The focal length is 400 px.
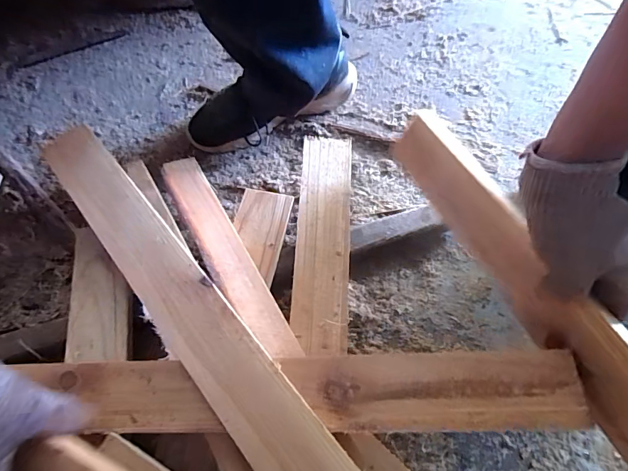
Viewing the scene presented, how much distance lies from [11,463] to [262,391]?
0.182m

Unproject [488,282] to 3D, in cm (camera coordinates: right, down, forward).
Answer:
(21.4, 5.9, 49.1)

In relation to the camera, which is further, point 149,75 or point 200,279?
point 149,75

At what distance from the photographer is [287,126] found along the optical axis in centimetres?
63.9

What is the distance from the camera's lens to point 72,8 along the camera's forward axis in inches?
31.88

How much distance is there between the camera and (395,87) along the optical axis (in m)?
0.701

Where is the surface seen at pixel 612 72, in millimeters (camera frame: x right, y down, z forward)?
(197, -106, 276)

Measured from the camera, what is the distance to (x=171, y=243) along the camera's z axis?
0.392 meters

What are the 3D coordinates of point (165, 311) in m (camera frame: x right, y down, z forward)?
(-0.137, 0.071, 0.358)

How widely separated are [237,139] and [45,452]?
1.493ft

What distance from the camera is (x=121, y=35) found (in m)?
0.779

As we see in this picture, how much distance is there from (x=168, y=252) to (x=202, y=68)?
46.1cm

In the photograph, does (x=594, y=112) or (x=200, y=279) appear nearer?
(x=594, y=112)

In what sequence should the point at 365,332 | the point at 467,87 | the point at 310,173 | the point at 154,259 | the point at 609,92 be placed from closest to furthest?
1. the point at 609,92
2. the point at 154,259
3. the point at 365,332
4. the point at 310,173
5. the point at 467,87

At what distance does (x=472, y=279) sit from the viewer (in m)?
0.493

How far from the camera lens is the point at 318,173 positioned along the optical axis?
0.509 m

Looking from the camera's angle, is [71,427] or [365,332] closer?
[71,427]

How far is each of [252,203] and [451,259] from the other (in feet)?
0.862

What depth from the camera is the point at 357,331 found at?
45.0cm

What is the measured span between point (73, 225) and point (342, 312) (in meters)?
0.376

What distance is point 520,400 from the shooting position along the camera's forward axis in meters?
0.315

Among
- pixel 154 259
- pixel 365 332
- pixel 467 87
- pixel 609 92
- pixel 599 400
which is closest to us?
pixel 609 92

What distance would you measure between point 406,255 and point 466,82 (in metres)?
0.375
